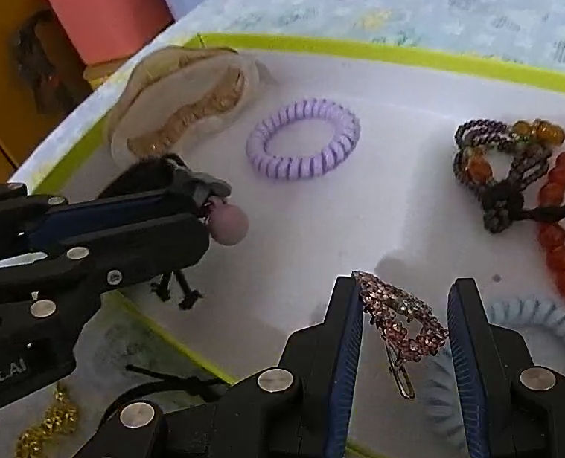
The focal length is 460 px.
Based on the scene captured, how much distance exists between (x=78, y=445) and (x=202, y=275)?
9.3 centimetres

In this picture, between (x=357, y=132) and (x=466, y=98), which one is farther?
(x=357, y=132)

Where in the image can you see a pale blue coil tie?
[561, 360]

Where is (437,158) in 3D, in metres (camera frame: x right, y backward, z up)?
(0.065, -0.183, 0.029)

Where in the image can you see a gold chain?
(43, 430)

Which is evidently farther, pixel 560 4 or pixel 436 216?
pixel 560 4

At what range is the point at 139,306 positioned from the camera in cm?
18.9

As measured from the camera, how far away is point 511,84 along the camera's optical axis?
164 millimetres

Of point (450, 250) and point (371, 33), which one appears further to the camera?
point (371, 33)

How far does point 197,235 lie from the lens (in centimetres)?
15.7

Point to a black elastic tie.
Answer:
[174, 382]

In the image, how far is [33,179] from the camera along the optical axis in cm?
29.9

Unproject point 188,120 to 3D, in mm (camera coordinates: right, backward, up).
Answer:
(-52, -241, 57)

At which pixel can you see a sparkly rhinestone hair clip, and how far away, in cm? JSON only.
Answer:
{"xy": [400, 322], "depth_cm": 12.0}

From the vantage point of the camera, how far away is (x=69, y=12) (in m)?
0.744

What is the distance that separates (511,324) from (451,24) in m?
0.198

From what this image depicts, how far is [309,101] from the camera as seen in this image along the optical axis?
225 millimetres

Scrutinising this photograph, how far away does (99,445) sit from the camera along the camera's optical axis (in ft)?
0.226

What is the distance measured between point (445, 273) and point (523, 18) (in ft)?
0.610

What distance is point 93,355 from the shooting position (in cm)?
18.5

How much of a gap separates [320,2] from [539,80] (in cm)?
21.3
